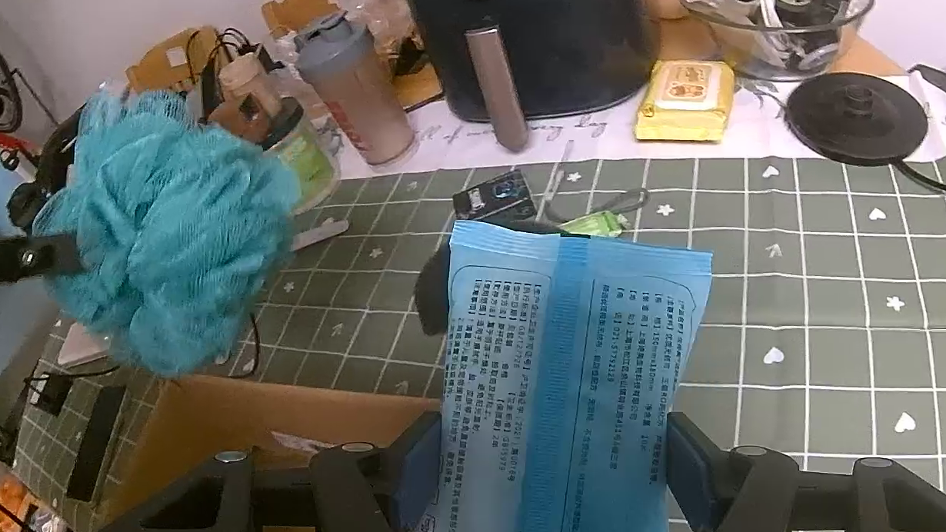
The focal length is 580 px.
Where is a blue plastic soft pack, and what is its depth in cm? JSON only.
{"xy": [564, 368], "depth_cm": 13.5}
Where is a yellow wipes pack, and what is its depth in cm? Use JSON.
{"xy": [687, 103], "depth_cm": 54.1}
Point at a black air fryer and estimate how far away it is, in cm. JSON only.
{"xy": [533, 7], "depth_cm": 51.9}
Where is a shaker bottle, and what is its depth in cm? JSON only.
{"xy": [356, 99], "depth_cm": 58.7}
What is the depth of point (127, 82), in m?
1.26
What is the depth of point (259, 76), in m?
0.57
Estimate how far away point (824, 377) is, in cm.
37.0
